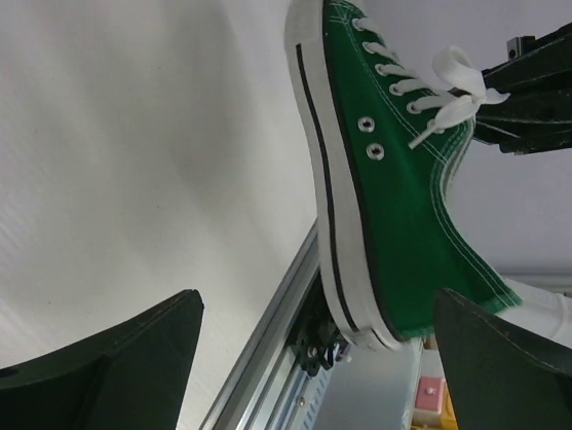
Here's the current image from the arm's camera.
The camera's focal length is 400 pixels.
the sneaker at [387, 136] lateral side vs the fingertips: right
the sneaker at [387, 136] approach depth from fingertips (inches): 3.6
